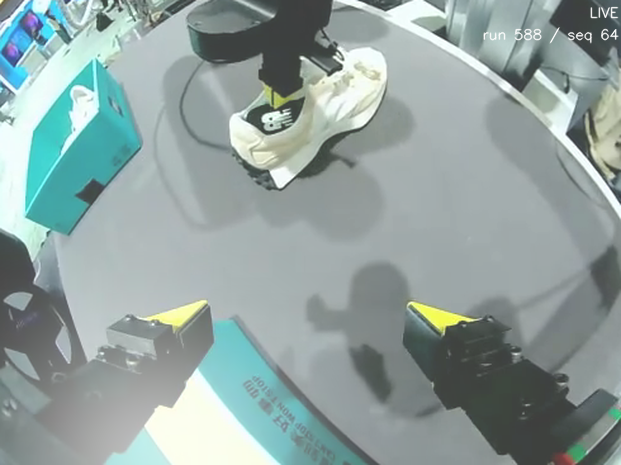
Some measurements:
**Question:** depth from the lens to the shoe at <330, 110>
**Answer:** 32.2 cm

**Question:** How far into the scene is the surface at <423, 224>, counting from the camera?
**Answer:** 33.2 cm

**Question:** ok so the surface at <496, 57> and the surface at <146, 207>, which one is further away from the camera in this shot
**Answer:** The surface at <496, 57>

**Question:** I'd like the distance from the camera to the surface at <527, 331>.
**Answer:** 26.5 cm

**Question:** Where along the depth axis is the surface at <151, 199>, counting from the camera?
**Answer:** 41.8 cm

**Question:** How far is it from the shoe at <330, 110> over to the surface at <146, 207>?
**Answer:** 35.3 cm

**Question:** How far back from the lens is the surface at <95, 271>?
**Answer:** 40.3 cm

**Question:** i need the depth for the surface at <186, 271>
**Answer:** 37.0 cm

